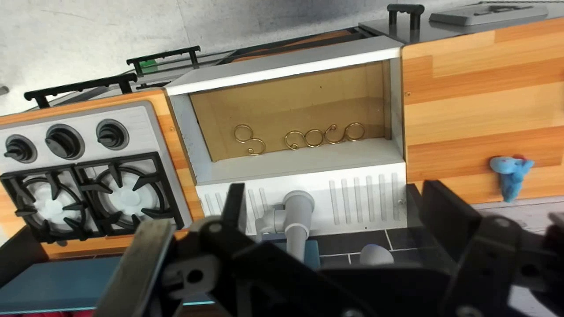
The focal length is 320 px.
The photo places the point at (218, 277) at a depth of 11.5 centimeters.
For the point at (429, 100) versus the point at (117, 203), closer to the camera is the point at (429, 100).
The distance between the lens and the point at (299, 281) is 8.0 centimeters.
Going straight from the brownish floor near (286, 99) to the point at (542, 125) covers 38.0 centimeters.
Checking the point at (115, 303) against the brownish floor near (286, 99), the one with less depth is the point at (115, 303).
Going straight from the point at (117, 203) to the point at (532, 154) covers 64.3 centimeters.
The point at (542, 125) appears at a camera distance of 45.5 centimeters.
